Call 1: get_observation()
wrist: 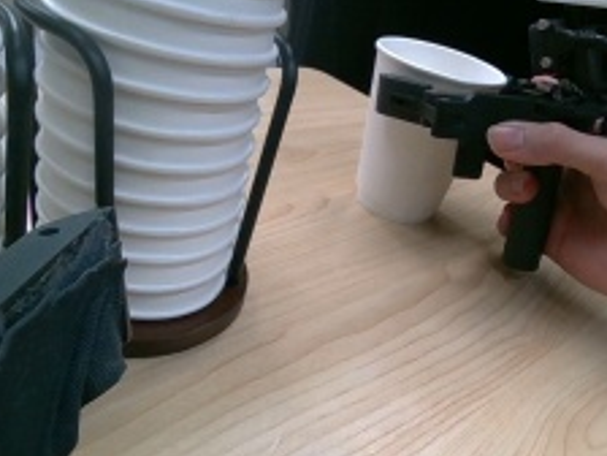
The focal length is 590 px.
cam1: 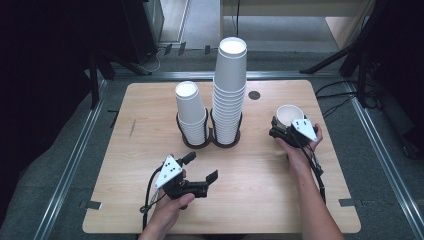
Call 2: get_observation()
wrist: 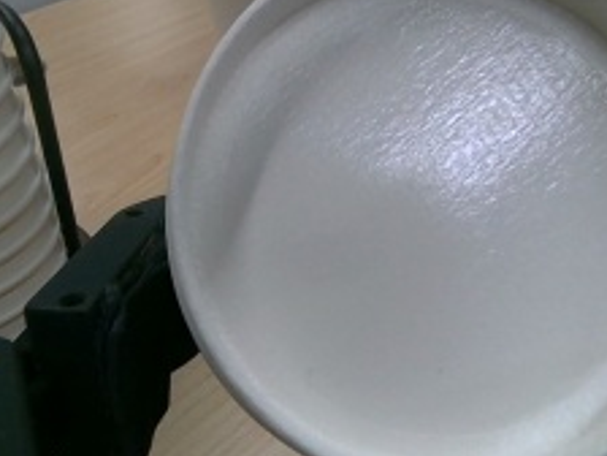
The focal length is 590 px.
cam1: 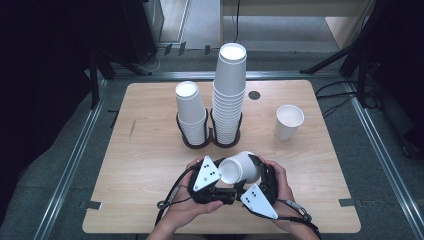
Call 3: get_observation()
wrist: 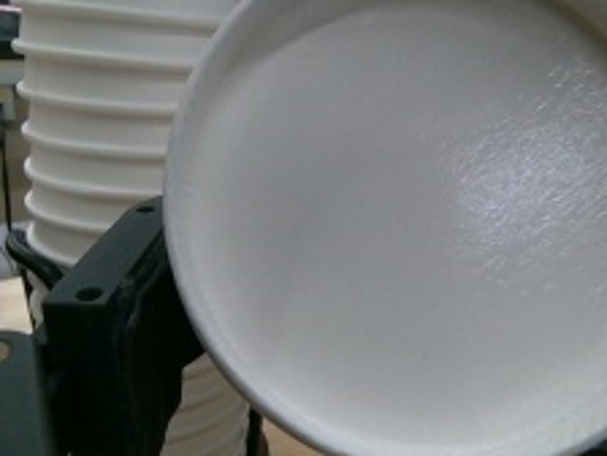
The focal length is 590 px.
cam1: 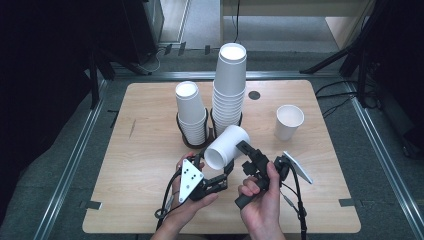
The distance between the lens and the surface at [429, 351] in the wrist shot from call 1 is 29.7 cm.
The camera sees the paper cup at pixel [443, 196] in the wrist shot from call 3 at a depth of 8.1 cm.
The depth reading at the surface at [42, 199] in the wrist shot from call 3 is 21.1 cm.
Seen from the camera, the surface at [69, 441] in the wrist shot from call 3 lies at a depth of 7.6 cm.
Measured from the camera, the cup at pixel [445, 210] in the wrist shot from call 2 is 8.1 cm away.
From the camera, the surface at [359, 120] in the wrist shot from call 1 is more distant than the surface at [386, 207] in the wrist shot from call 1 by 17.0 cm.
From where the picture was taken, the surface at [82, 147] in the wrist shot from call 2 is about 37.3 cm away.
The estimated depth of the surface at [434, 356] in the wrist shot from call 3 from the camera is 7.9 cm.
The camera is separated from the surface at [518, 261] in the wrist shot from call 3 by 8.0 cm.
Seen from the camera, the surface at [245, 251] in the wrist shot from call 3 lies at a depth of 8.0 cm.
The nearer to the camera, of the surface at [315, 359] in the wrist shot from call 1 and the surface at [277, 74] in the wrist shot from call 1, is the surface at [315, 359] in the wrist shot from call 1.
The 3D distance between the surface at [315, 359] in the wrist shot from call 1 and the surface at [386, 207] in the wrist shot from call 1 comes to 16.0 cm.
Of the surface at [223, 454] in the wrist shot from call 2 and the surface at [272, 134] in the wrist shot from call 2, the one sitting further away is the surface at [223, 454] in the wrist shot from call 2.
